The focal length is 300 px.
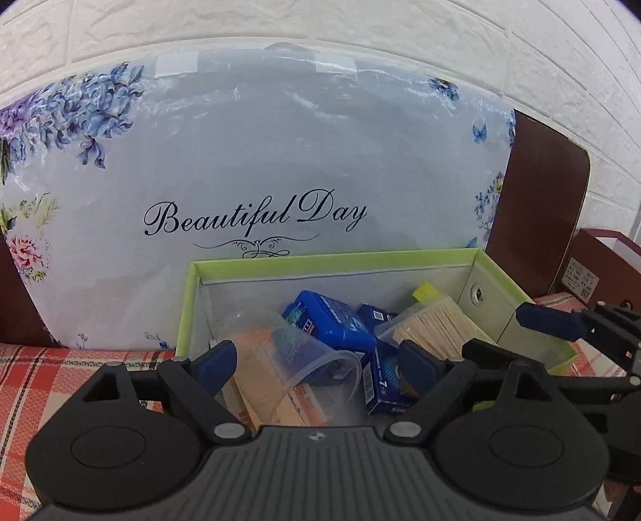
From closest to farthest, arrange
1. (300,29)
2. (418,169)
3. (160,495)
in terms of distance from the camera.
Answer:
(160,495)
(300,29)
(418,169)

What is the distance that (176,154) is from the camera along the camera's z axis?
0.174 meters

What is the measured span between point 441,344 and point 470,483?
185mm

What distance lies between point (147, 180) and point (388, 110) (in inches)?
7.08

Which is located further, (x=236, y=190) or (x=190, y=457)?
(x=236, y=190)

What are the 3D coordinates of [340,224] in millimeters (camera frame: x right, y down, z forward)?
(19, -37, 233)

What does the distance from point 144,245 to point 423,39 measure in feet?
0.930

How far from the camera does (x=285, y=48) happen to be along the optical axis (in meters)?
0.163

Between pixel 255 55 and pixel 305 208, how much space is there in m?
0.119

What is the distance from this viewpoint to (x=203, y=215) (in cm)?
20.3

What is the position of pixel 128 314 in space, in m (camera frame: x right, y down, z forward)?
(-0.173, 0.040, 0.233)

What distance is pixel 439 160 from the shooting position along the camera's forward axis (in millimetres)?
221

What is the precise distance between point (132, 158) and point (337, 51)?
16.5 centimetres

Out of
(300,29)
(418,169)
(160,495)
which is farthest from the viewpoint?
(418,169)

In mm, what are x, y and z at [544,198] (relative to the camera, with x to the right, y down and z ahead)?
(276, -88, 274)

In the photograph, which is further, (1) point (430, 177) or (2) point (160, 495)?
(1) point (430, 177)

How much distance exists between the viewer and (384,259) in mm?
256

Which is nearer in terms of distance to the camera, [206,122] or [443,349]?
[206,122]

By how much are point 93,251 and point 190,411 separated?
200 mm

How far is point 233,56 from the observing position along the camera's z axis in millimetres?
152

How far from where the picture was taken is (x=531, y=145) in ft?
0.761

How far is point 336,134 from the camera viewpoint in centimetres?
19.4

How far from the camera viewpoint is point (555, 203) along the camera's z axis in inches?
11.15
